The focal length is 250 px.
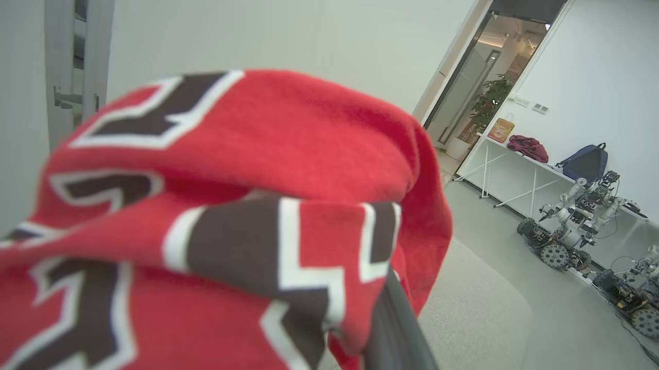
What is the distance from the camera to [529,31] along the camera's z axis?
3355mm

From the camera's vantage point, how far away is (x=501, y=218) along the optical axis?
285.1 cm

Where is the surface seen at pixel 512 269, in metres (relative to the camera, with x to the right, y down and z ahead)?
(1.375, 0.633, 1.846)

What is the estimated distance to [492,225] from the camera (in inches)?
98.04

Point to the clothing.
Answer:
(231, 216)

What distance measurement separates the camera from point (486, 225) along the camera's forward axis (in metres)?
2.46

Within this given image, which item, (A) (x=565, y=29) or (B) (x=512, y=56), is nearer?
(A) (x=565, y=29)

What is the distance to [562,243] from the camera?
7.104 feet

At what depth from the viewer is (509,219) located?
2.94 meters

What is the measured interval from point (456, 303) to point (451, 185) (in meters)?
3.03

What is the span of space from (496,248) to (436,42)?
185.6 centimetres

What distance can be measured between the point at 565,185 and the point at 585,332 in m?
1.93

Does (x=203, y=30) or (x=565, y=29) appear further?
(x=565, y=29)

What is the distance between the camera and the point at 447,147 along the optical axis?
455.7 centimetres

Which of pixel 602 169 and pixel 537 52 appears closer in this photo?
pixel 602 169

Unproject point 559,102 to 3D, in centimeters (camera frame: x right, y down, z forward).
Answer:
(265.3, -94.3, 279.2)

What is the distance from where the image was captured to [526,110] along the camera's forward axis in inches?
119.37

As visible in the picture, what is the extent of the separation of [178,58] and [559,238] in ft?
9.85
